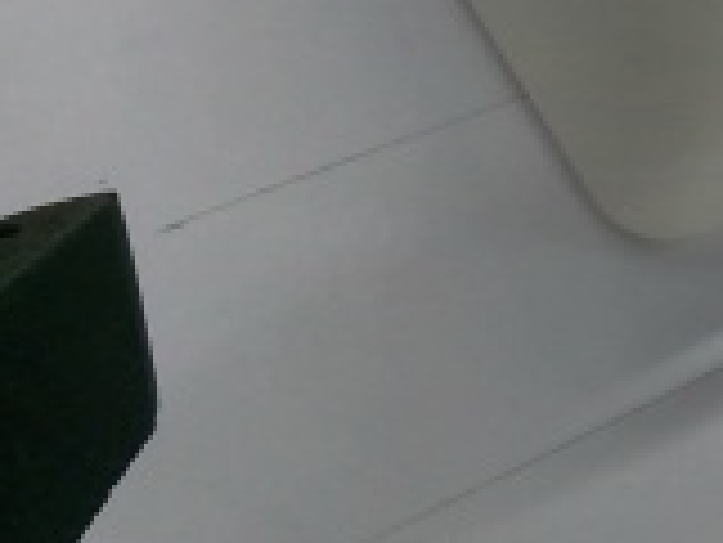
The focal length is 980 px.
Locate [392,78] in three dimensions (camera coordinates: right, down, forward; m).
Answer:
(0.009, -0.051, 0.263)

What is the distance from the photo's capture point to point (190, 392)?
0.717 ft

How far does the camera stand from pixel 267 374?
0.718ft

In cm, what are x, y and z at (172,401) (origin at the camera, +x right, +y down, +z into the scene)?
(-3.8, 2.8, 21.8)

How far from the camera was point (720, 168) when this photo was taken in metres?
0.20

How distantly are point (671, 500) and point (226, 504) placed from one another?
0.293ft

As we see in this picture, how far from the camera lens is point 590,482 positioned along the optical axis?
19.3 centimetres

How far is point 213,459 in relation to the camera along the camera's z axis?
0.686 feet

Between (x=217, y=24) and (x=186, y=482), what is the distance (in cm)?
13.4

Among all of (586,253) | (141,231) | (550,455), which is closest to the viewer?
(550,455)

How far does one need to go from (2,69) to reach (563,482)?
0.18m

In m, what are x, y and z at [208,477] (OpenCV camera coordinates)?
(-0.030, 0.042, 0.207)

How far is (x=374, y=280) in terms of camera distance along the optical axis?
0.750 feet

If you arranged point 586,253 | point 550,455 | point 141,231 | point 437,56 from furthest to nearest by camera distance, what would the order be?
point 437,56, point 141,231, point 586,253, point 550,455

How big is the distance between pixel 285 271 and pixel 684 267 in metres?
0.09

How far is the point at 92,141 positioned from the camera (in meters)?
0.26

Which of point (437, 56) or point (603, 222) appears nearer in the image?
point (603, 222)

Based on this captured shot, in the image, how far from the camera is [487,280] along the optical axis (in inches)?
8.83

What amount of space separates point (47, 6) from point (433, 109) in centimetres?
11.3

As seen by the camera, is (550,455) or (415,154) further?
(415,154)

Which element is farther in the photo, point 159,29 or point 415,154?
point 159,29

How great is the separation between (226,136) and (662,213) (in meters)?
0.11

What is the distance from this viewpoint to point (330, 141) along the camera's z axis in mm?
254
